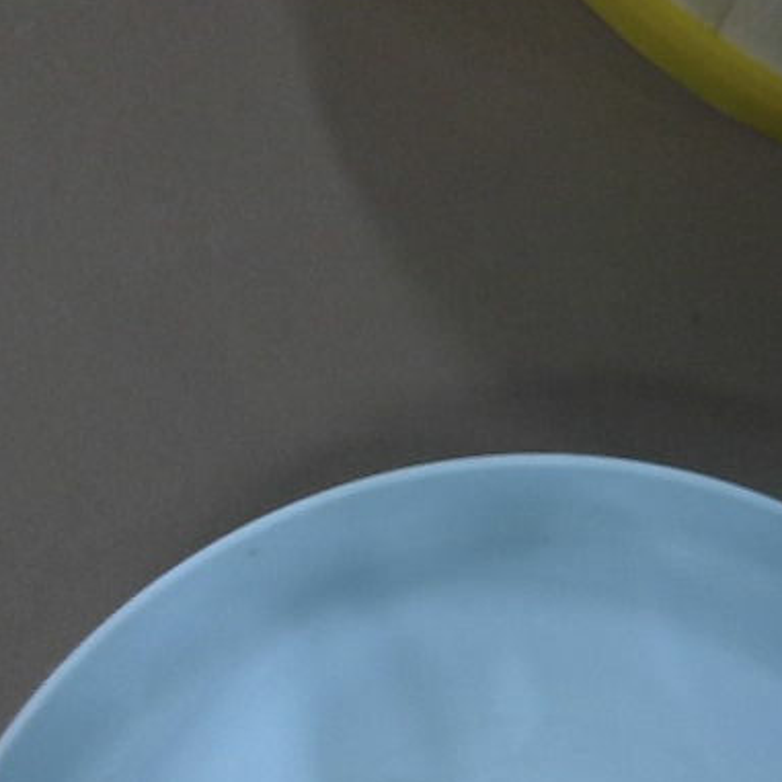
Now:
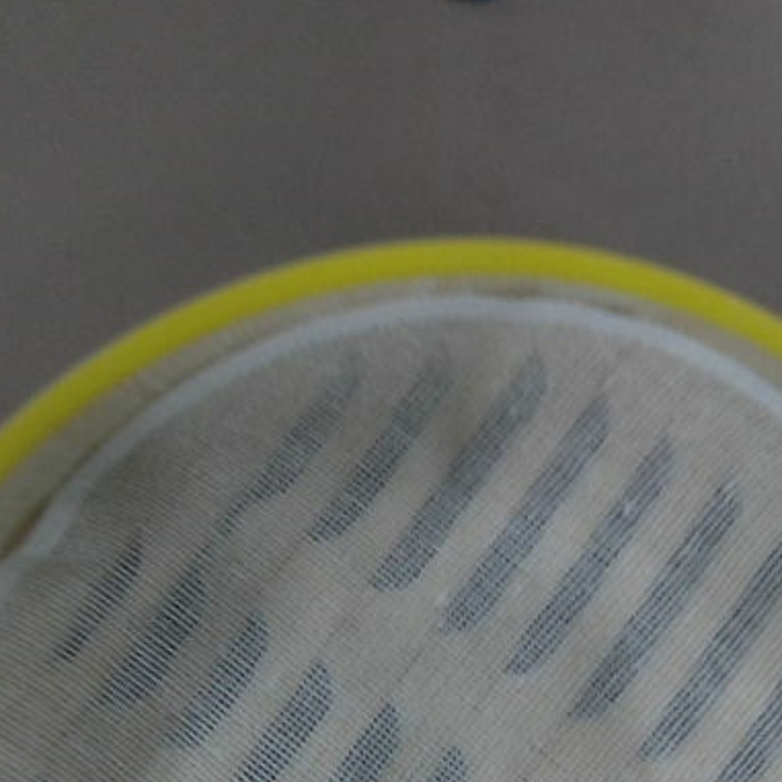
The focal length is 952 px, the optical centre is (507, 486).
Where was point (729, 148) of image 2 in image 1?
out of view
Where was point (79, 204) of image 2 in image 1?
out of view
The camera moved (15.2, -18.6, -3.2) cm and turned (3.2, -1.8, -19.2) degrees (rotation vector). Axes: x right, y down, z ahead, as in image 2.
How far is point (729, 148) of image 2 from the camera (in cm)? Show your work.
Match in image 1: out of view, so can't triangulate
Depth ≈ 22.6 cm
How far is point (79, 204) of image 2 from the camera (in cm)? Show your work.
Match in image 1: out of view, so can't triangulate
Depth ≈ 21.9 cm
